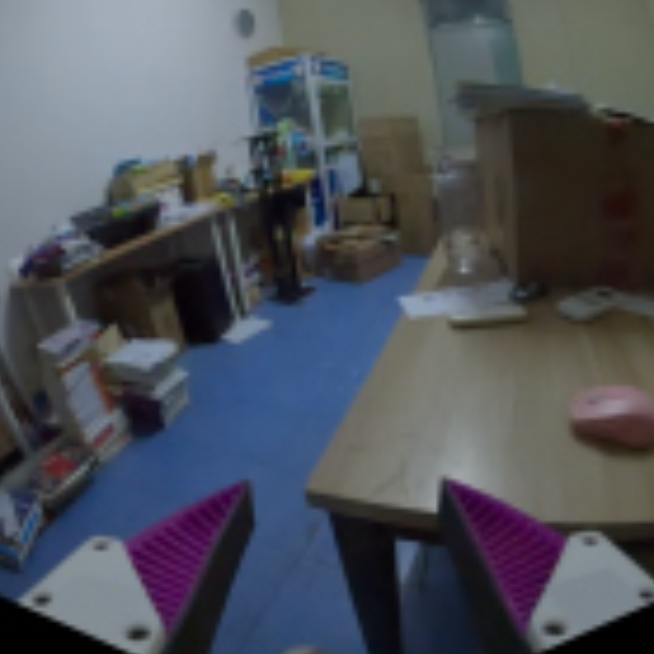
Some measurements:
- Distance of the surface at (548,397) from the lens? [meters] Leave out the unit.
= 0.399
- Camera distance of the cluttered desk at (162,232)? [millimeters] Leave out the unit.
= 1970
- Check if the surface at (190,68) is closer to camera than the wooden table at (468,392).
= No.
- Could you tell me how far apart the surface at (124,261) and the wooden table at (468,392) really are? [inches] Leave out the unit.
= 91.3
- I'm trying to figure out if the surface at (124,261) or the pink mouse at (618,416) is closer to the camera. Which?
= pink mouse at (618,416)
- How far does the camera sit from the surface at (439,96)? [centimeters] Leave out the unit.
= 337.6
